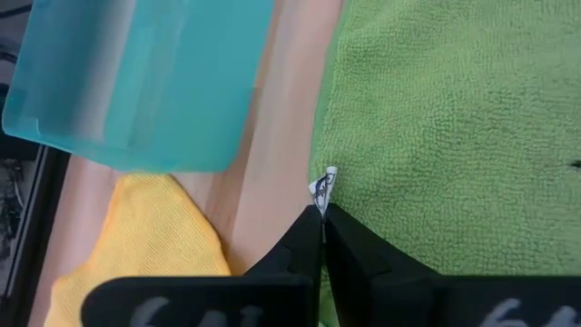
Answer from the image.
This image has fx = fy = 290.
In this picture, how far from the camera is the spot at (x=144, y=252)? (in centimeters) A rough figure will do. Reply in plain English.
Looks like 22 centimetres.
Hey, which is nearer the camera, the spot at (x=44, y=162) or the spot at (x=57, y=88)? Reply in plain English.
That would be the spot at (x=57, y=88).
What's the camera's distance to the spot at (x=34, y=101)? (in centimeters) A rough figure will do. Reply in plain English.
I'd estimate 23 centimetres.
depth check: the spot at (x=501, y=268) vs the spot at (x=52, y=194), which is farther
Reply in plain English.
The spot at (x=52, y=194) is more distant.
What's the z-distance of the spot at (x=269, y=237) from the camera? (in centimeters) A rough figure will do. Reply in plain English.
Looks like 17 centimetres.
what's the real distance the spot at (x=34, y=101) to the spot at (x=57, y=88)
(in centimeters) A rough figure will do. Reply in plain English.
Estimated: 2 centimetres.
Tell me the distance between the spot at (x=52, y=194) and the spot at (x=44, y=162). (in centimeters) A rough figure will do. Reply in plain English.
approx 3 centimetres
